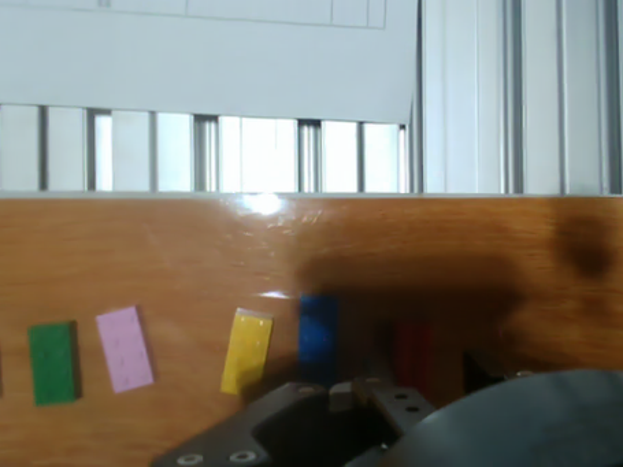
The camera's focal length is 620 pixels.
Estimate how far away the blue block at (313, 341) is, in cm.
26.8
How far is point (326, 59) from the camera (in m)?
0.272
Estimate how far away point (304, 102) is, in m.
0.271
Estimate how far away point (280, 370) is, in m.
0.266
